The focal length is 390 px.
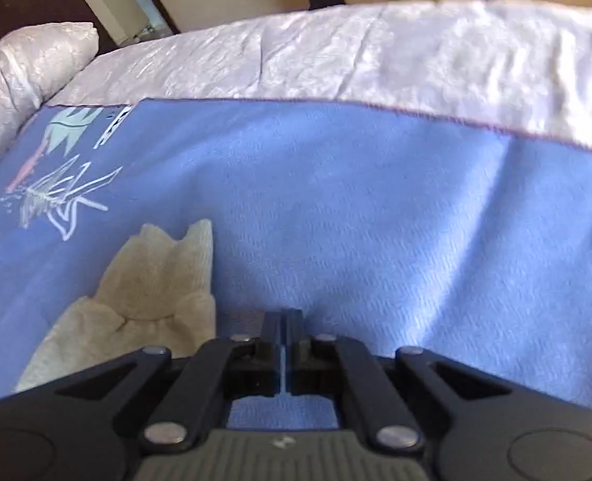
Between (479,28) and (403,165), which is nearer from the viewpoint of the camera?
(403,165)

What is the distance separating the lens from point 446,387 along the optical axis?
0.228ft

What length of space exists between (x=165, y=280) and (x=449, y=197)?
5.27 inches

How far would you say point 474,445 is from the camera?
0.170 feet

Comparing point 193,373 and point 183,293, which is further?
point 183,293

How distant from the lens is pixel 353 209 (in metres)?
0.16

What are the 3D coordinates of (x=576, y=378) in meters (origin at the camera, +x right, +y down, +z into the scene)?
(0.085, 0.042, 0.091)

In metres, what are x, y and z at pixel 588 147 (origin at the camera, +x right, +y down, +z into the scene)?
(0.124, -0.038, 0.129)

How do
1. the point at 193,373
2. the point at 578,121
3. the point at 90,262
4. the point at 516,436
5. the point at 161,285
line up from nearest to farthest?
the point at 516,436 < the point at 193,373 < the point at 578,121 < the point at 161,285 < the point at 90,262

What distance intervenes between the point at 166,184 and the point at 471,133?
17.1cm

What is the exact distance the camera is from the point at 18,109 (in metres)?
0.53

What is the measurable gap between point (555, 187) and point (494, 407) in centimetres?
10.6

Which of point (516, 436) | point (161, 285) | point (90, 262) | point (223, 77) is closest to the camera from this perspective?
point (516, 436)

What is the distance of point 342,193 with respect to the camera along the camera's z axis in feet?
0.55

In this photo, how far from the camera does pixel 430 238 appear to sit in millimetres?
139

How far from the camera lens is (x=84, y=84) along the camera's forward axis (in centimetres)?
47.3

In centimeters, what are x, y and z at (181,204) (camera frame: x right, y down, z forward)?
(-6.3, -2.0, 21.0)

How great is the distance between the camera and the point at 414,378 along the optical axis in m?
0.08

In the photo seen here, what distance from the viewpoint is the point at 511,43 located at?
181mm

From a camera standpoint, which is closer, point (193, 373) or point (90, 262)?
point (193, 373)

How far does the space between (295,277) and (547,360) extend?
0.319 feet

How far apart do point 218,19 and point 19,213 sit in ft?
4.77

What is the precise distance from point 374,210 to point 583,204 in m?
0.09
